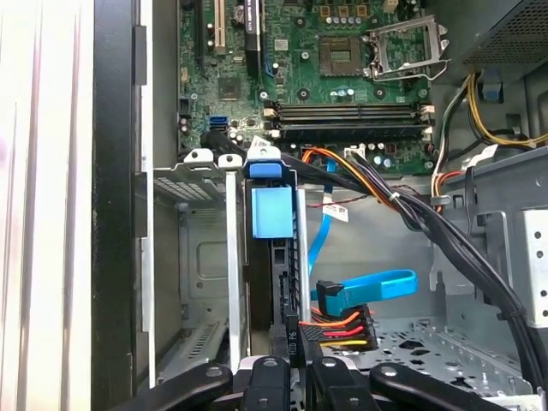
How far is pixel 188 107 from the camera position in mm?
320

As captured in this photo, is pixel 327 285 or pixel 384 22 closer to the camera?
pixel 327 285

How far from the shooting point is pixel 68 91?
343 mm

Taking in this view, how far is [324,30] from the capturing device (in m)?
0.339

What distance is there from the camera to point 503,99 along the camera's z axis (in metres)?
0.347

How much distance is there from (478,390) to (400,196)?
0.139m

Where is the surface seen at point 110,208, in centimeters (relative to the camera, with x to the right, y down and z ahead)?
(-7.6, -0.1, 15.9)

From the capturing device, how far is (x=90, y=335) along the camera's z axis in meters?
0.154

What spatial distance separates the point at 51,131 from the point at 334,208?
0.952 feet

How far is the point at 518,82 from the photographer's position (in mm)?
349

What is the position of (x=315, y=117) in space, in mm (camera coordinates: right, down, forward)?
(41, -88, 321)

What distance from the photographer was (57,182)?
0.333 metres

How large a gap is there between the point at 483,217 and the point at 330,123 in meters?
0.151

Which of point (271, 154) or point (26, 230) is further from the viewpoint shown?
point (26, 230)

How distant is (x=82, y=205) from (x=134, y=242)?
0.691 feet

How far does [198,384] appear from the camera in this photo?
0.326 feet

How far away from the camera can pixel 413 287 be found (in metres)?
0.184

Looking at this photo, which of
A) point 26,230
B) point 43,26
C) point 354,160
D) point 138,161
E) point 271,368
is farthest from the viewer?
point 43,26

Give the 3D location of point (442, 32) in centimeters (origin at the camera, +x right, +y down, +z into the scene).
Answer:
(15.9, -16.6, 31.3)

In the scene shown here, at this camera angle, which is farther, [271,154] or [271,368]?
[271,154]

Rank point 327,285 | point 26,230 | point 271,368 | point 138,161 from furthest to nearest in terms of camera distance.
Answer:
point 26,230 → point 327,285 → point 138,161 → point 271,368

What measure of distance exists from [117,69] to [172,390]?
14.7cm

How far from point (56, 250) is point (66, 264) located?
1.7 cm
